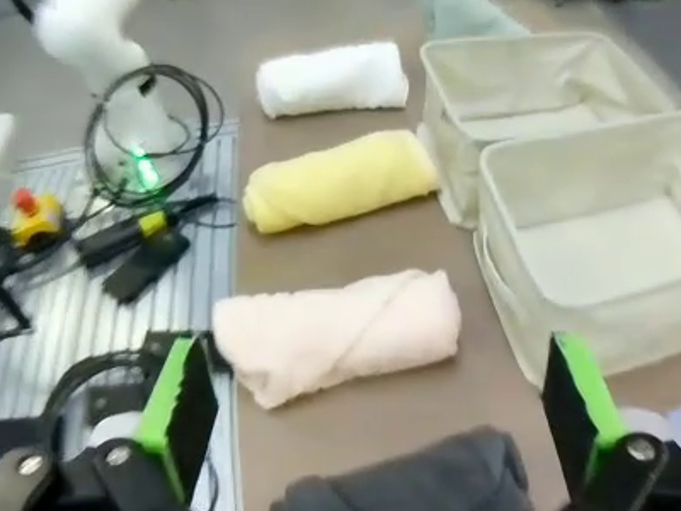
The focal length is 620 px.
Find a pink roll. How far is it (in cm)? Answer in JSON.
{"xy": [339, 331], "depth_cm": 54.8}
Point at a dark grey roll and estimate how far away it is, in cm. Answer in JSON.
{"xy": [400, 494], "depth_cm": 42.4}
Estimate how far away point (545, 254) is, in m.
0.690
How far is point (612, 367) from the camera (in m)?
0.548
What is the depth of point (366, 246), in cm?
72.4
